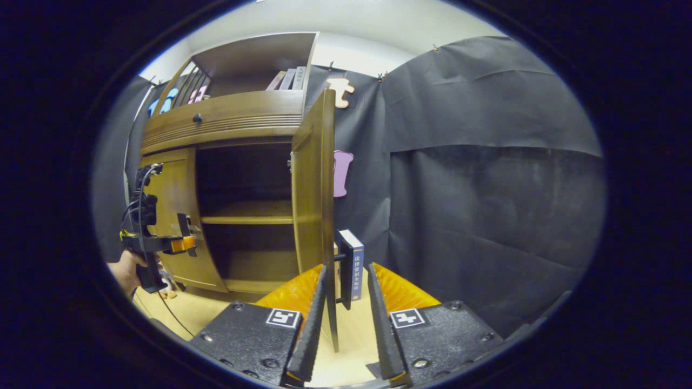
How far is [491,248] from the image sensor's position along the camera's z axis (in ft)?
1.505

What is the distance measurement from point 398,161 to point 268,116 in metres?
0.846

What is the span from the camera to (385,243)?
1.222 m

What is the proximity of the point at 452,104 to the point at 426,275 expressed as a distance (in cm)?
97.8

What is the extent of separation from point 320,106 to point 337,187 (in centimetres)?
94.4

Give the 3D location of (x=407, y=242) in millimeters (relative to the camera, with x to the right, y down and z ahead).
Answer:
(361, 297, 963)

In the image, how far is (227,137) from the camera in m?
0.319

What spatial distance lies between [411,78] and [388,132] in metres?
0.468

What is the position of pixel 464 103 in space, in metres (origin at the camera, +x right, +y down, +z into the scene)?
(0.501, -0.460, 0.501)

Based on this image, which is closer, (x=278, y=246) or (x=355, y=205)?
(x=278, y=246)

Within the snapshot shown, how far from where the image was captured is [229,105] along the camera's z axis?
31.0 centimetres

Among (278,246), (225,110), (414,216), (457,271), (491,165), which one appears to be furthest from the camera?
(414,216)

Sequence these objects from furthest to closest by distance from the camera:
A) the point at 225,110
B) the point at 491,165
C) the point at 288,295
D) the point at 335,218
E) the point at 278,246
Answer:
the point at 335,218
the point at 278,246
the point at 491,165
the point at 225,110
the point at 288,295

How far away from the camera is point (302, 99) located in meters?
0.369

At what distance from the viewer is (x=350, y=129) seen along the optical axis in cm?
105.6

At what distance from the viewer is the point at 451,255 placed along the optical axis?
0.637m

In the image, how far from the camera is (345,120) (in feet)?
3.413

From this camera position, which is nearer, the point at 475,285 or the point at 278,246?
the point at 475,285

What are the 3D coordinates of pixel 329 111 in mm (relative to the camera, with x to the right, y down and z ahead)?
(-15, -84, 128)

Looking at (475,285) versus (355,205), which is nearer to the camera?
(475,285)

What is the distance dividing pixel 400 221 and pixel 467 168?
0.591m

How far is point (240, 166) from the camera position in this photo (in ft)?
1.918

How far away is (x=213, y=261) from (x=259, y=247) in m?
0.369
